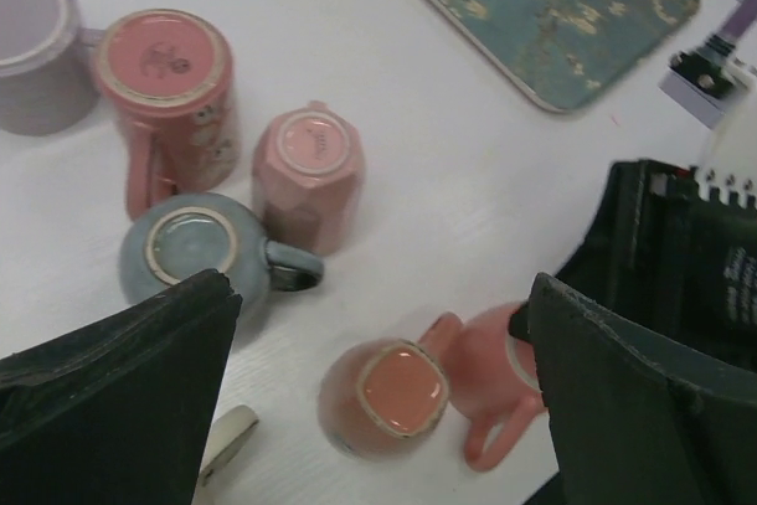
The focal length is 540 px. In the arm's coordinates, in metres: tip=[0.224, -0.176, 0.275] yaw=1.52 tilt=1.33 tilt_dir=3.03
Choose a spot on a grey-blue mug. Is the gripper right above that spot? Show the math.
Grey-blue mug: at (196, 233)
Going straight down, the gripper lands at: (310, 396)
Gap right in the image ≈ -0.081 m
Gap up in the image ≈ 0.083 m
Image right, in the arm's axes = (cos(yaw), sin(yaw)) = (cos(1.52), sin(1.52)) = (0.051, 0.999)
Image up, in the arm's axes = (-sin(yaw), cos(yaw)) = (-0.999, 0.051)
Move = gap right × image right + gap up × image up = -0.081 × (0.051, 0.999) + 0.083 × (-0.999, 0.051) = (-0.087, -0.077) m
New position = tip + move = (0.224, -0.176) + (-0.087, -0.077) = (0.137, -0.253) m
Distance to move = √((-0.087)² + (-0.077)²) = 0.116 m
Lined up (within 0.02 m)? 0.116 ≥ 0.02, so no
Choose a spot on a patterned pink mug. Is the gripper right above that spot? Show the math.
Patterned pink mug: at (488, 360)
Going straight down, the gripper lands at: (310, 396)
Gap right in the image ≈ 0.101 m
Gap up in the image ≈ 0.014 m
Image right, in the arm's axes = (cos(yaw), sin(yaw)) = (cos(1.52), sin(1.52)) = (0.051, 0.999)
Image up, in the arm's axes = (-sin(yaw), cos(yaw)) = (-0.999, 0.051)
Move = gap right × image right + gap up × image up = 0.101 × (0.051, 0.999) + 0.014 × (-0.999, 0.051) = (-0.009, 0.102) m
New position = tip + move = (0.224, -0.176) + (-0.009, 0.102) = (0.215, -0.074) m
Distance to move = √((-0.009)² + 0.102²) = 0.102 m
Lined up (within 0.02 m)? 0.102 ≥ 0.02, so no
